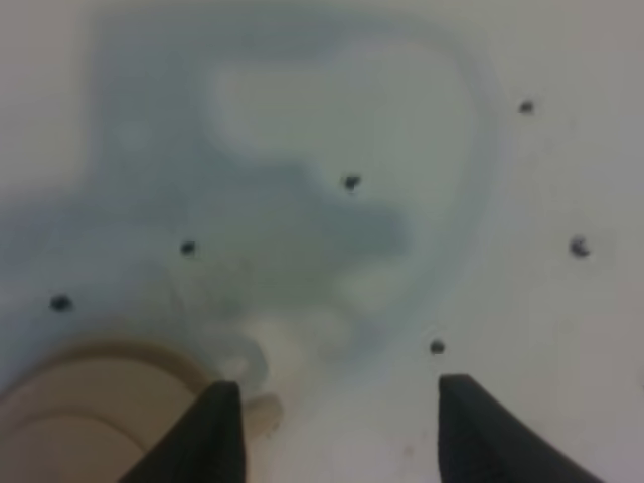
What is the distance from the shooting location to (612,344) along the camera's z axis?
0.290 m

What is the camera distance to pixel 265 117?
284mm

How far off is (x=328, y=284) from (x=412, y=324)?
0.043 meters

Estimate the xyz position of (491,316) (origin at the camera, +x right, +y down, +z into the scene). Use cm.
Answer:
(8.0, 3.6, 28.8)

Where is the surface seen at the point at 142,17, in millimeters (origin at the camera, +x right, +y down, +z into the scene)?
(-82, -102, 284)

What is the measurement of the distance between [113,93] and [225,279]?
9.9 cm

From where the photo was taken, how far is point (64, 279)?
0.266 metres

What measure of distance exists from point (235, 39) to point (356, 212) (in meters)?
0.098

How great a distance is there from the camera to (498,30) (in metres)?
0.303

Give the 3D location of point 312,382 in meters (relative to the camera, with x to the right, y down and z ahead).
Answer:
(-0.004, 0.064, 0.274)

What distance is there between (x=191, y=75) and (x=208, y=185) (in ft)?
0.170

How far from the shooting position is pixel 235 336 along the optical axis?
0.270 m

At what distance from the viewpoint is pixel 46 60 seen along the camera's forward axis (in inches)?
11.01

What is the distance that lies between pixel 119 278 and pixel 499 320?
174 millimetres

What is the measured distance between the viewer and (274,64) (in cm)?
28.7

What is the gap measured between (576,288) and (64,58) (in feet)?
0.852

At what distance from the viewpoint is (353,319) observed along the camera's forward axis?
28.1cm

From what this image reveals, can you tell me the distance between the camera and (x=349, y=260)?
0.935ft
